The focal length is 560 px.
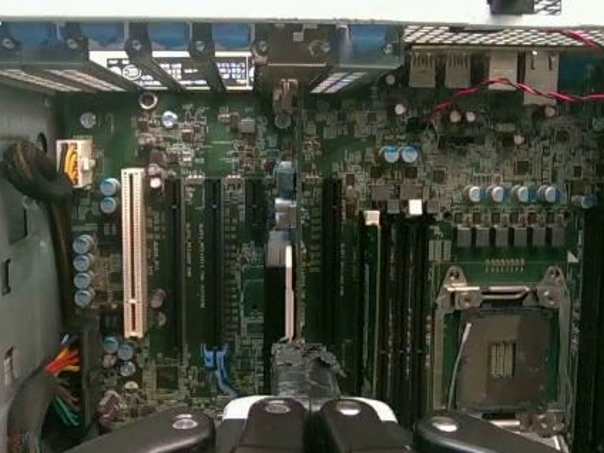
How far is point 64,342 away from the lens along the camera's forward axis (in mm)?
269

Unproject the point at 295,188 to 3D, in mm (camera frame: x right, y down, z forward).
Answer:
(-3, -16, 232)

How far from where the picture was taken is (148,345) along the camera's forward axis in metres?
0.30

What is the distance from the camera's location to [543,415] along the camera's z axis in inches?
12.71

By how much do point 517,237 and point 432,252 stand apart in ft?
0.15

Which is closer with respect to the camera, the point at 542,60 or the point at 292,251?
the point at 292,251

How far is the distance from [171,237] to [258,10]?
172mm

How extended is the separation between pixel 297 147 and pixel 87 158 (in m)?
0.11

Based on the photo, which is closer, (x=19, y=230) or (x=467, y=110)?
(x=19, y=230)

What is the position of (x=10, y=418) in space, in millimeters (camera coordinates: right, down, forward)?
(-122, 80, 232)

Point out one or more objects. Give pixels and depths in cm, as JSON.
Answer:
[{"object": "gpu", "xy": [278, 271], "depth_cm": 22.9}, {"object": "motherboard", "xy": [248, 255], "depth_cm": 29.8}]

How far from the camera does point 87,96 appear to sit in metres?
0.28

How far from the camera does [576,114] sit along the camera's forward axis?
303 mm

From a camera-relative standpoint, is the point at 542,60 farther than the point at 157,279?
No

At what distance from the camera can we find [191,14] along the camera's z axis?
0.14 meters

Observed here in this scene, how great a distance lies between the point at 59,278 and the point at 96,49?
0.498ft

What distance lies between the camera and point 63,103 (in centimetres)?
27.8

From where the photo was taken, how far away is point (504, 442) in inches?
3.98
